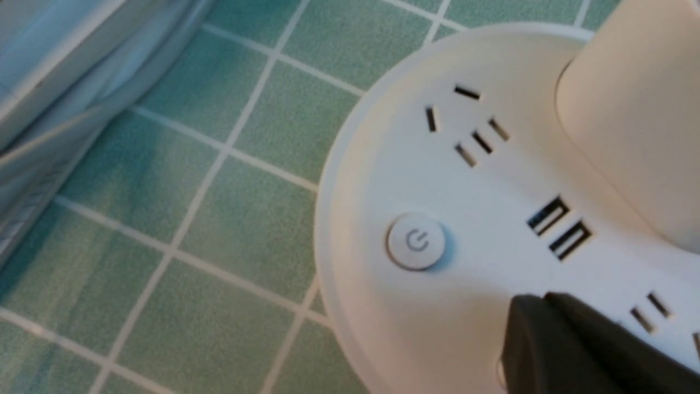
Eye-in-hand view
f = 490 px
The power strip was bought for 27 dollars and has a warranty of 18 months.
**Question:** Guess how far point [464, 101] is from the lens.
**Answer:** Around 5.5 in.

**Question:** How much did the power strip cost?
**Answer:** 27 dollars

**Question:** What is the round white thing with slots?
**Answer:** A power strip

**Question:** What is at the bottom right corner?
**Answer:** It is a dark gripper finger, out of focus.

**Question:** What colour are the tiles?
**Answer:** The tiles are green.

